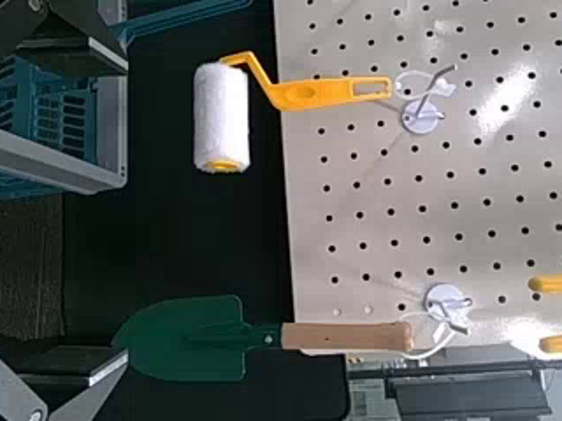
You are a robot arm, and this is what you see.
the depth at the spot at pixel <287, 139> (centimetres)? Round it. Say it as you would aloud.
Thirty-eight centimetres.

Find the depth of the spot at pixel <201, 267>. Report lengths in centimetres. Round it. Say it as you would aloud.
Forty centimetres.

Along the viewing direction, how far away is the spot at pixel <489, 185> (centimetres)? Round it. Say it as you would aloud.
Thirty-three centimetres.

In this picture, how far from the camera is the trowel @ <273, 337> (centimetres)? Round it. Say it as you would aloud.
Twenty-seven centimetres.

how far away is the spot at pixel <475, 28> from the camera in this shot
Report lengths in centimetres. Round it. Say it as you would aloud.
Thirty-six centimetres.

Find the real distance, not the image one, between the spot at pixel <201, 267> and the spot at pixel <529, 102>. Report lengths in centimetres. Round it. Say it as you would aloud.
Thirty-six centimetres.

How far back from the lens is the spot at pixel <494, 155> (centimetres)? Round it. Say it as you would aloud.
Thirty-three centimetres.

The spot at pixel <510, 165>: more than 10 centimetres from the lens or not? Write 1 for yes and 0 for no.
1

